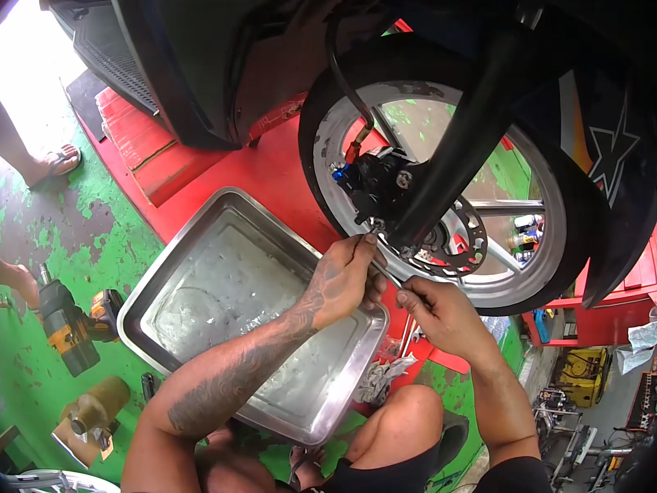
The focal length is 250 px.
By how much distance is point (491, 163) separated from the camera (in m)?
1.304

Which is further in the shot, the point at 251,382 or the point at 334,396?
the point at 334,396

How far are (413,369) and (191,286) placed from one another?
1.863 feet

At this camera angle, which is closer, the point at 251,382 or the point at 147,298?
the point at 251,382

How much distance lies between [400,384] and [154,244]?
718mm

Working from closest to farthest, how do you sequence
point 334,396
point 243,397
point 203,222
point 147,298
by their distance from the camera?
1. point 243,397
2. point 147,298
3. point 203,222
4. point 334,396

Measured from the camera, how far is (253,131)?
1.118 feet

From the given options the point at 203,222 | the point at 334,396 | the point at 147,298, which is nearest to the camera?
the point at 147,298

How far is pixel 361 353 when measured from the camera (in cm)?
50.3

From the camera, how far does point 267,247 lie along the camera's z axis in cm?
48.2

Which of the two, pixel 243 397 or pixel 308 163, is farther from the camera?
pixel 308 163

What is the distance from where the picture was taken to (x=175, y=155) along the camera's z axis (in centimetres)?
27.6

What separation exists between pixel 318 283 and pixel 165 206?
356mm

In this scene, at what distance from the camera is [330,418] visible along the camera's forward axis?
424 mm

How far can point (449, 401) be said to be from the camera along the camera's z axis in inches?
33.80

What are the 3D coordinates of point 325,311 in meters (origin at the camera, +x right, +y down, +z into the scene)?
(-0.003, 0.070, 0.266)

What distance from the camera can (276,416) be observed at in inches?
15.83

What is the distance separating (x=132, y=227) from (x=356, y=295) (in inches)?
22.65

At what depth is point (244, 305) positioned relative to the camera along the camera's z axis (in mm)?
436

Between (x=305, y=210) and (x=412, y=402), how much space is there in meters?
0.463

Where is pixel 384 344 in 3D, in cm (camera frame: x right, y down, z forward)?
(13.2, 22.7, 54.4)

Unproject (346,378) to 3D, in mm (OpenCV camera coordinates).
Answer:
(40, 278, 478)

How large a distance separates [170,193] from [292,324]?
0.778 ft
